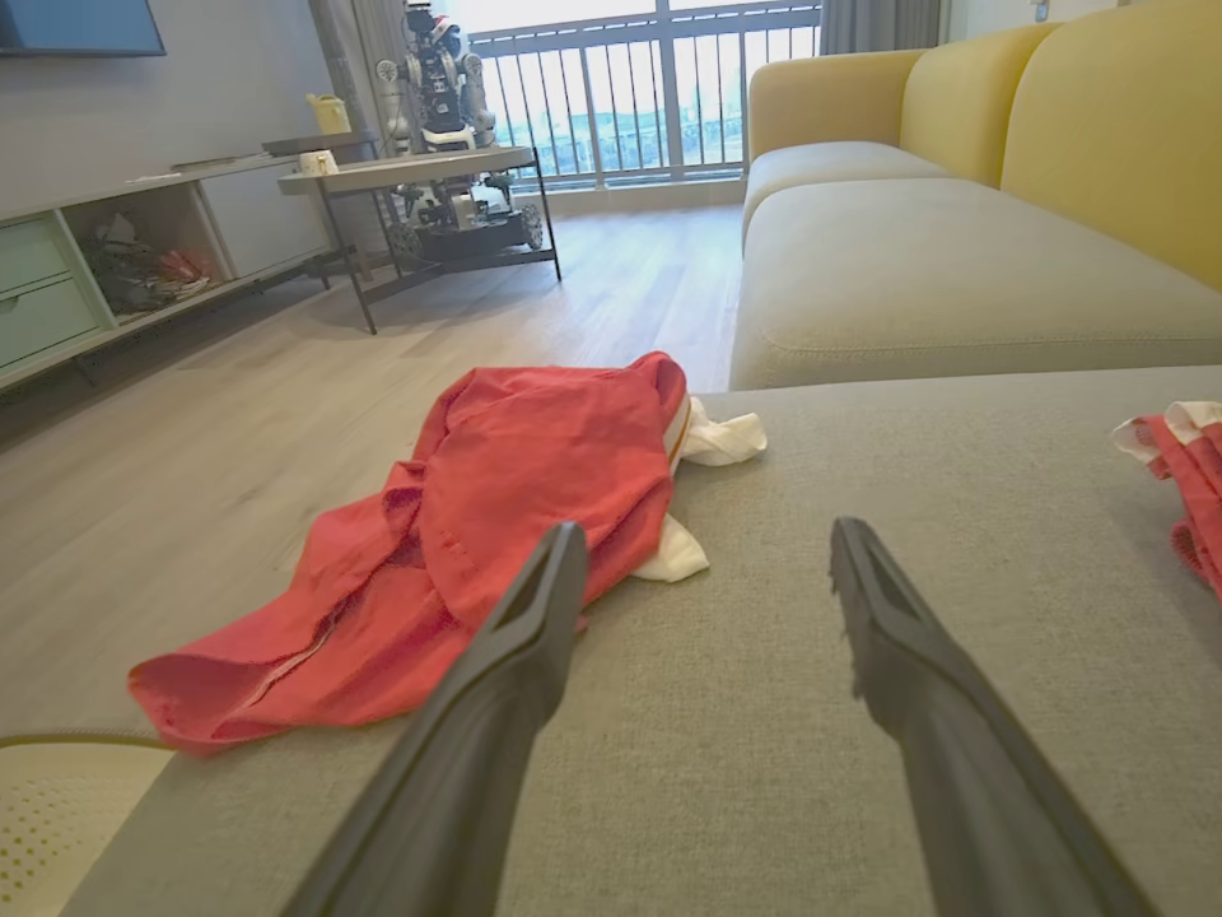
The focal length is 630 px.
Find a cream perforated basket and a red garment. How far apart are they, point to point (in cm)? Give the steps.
Cream perforated basket: pixel (38, 797), depth: about 52.4 cm
Red garment: pixel (536, 456), depth: about 29.7 cm
Gap in the image plane: about 60.9 cm
Depth gap = 52.4 - 29.7 = 22.7 cm
Distance = sqrt(gap in the image plane^2 + depth gap^2) = sqrt(60.9^2 + 22.7^2) = 65.0 cm
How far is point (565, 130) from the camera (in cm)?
326.0
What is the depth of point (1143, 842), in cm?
17.6
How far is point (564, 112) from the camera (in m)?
3.220
